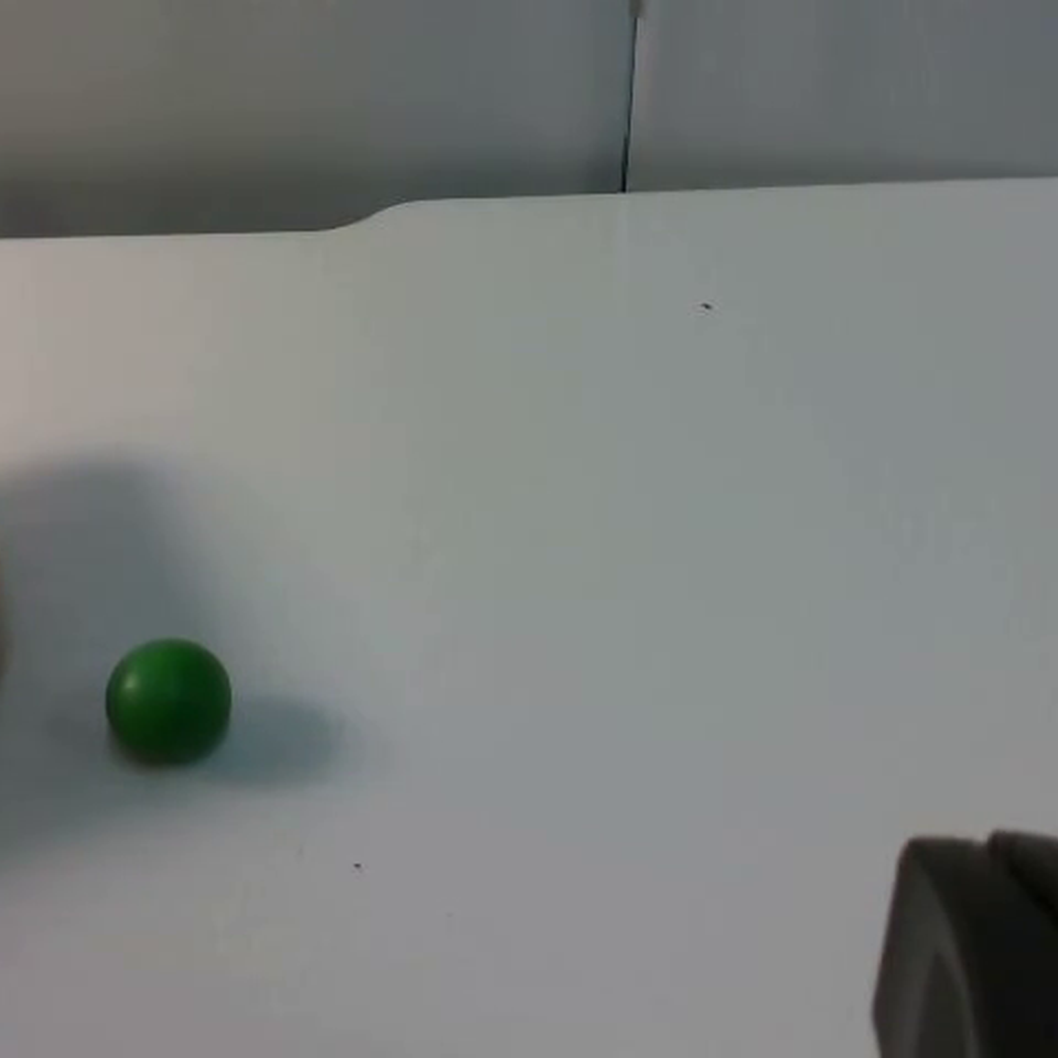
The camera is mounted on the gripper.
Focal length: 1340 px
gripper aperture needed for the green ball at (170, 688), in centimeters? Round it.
Approx. 4 centimeters
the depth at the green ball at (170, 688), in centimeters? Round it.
Approx. 47 centimeters
